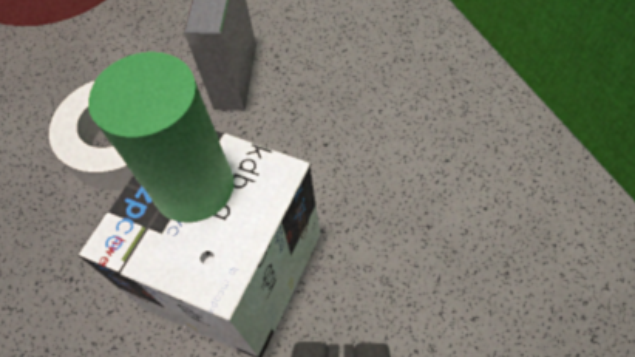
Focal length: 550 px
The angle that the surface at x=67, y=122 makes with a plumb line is 90°.
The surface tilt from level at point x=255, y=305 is 90°.
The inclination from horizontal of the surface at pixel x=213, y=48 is 90°.
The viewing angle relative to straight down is 30°.
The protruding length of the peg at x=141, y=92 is 55 mm.
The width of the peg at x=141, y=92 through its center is 30 mm.
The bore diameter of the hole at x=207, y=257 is 5 mm.
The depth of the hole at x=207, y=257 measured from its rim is 6 mm.
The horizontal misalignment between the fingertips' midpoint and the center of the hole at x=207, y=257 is 71 mm.
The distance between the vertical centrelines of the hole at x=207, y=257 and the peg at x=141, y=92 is 29 mm.
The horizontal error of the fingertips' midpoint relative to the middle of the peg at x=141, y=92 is 98 mm.
